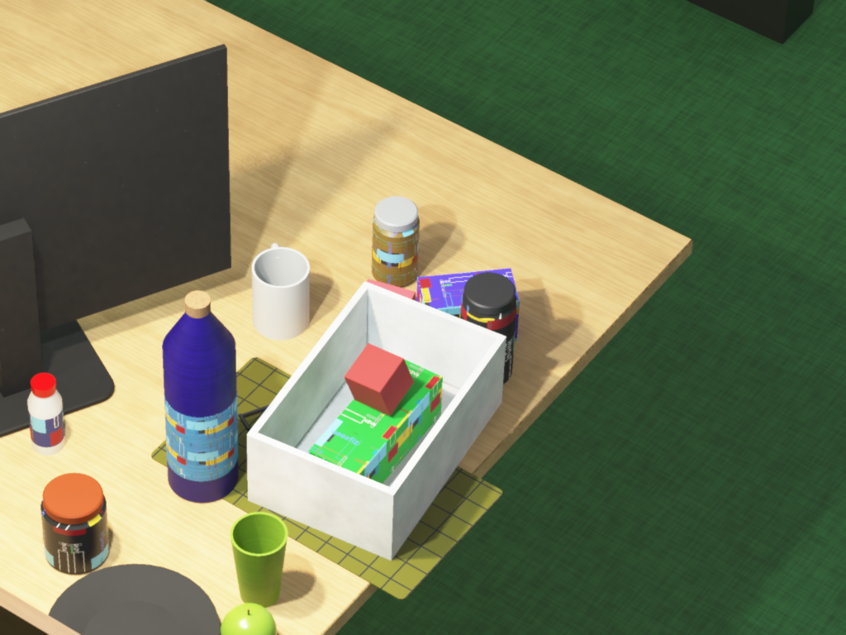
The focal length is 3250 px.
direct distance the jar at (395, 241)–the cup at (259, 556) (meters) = 0.6
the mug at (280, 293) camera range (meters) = 4.1
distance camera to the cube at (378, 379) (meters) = 4.0
